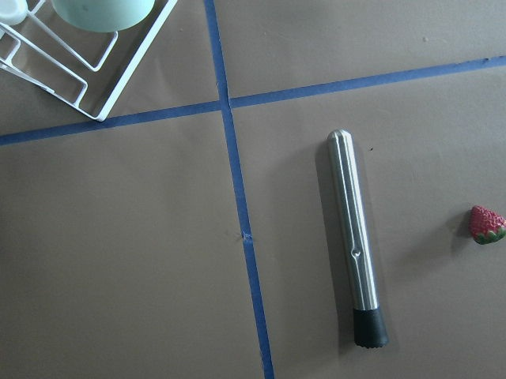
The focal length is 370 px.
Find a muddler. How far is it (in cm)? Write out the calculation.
Location: (356, 245)
Edge pixels: (342, 130), (372, 347)
Size in pixels = √((372 - 342)² + (347 - 130)²) = 219 px
True size ≈ 20.7 cm
Depth = focal length · true size / size in pixels = 370 · 20.7 / 219 = 35.0 cm
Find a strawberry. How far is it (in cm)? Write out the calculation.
Location: (487, 225)
Edge pixels: (487, 208), (487, 243)
Size in pixels = 243 - 208 = 35 px
True size ≈ 3.4 cm
Depth = focal length · true size / size in pixels = 370 · 3.4 / 35 = 35.9 cm
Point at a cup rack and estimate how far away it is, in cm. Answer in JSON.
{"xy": [79, 70], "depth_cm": 35.8}
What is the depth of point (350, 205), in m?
0.349
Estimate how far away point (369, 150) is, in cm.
36.5
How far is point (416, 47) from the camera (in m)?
0.364
